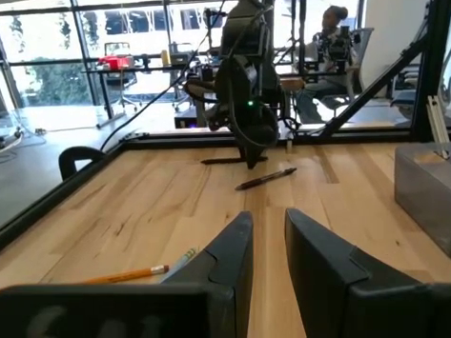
Is the tool tip left of the orange pencil located at [160, 269]? Reply YES or NO.
NO
how far ahead along the gripper direction is the orange pencil located at [160, 269]
19.9 cm
